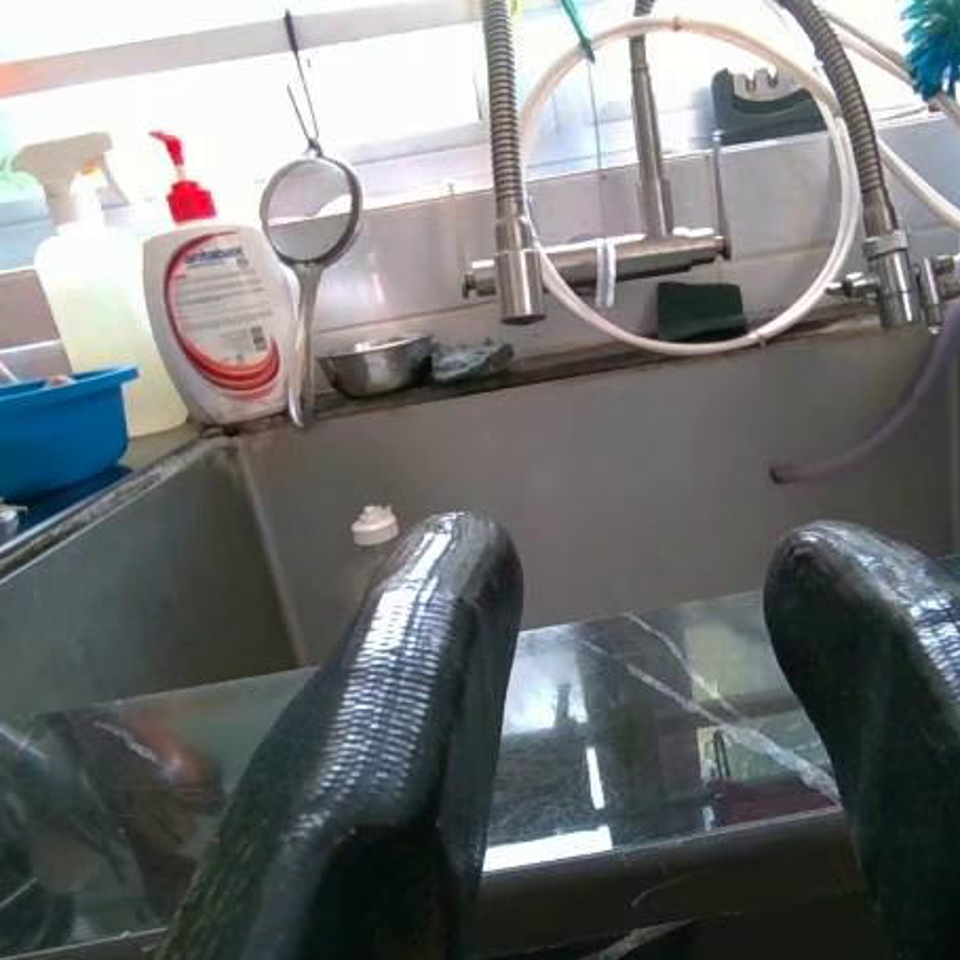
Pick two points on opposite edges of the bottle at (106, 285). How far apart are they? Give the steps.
Real size ≈ 6.6 cm
Edges: (48, 301), (140, 276)
Size in pixels = √((140 - 48)² + (301 - 276)²) = 95 px
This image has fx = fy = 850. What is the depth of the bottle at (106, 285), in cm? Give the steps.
Depth = focal length · real size / size in pixels = 850 · 6.6 / 95 = 59.1 cm
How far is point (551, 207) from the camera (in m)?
0.609
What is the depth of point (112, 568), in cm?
41.7
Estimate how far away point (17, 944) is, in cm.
12.6
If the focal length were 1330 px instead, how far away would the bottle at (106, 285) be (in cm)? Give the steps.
Depth = focal length · real size / size in pixels = 1330 · 6.6 / 95 = 92.4 cm
